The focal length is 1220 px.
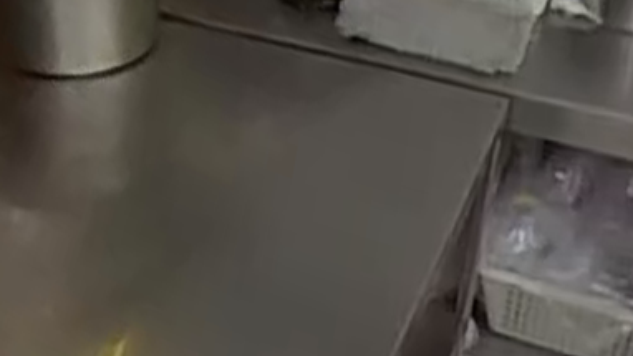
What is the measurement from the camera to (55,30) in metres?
1.001

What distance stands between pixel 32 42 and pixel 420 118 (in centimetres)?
36.7

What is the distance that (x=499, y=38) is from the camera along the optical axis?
3.785 feet

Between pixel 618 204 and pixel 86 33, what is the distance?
0.570 m

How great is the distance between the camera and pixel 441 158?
1215mm

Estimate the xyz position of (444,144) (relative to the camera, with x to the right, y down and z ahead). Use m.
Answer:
(0.125, -0.032, 1.191)

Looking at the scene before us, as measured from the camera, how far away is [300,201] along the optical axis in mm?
1344

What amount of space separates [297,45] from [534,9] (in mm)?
238

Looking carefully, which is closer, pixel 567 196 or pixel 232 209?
pixel 567 196

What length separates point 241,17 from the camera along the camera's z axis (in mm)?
1109

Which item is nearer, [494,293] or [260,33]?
[260,33]

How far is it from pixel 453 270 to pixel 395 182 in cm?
11.6

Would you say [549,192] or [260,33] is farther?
[549,192]

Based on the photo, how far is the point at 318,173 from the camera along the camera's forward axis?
1.296 m

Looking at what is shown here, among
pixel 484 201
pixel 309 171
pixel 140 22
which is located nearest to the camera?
pixel 140 22

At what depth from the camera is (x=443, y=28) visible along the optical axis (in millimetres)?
1147

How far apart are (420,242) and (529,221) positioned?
154 millimetres

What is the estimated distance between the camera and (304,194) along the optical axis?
1.335 metres

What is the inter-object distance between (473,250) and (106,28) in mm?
435

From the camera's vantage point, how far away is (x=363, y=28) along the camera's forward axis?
1.171 meters

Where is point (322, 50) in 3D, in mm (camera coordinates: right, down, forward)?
(5, -116, 1105)

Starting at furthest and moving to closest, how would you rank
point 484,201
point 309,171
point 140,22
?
point 309,171
point 484,201
point 140,22

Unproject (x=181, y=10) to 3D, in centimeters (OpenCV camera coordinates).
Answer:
(-12.5, -15.4, 112.1)
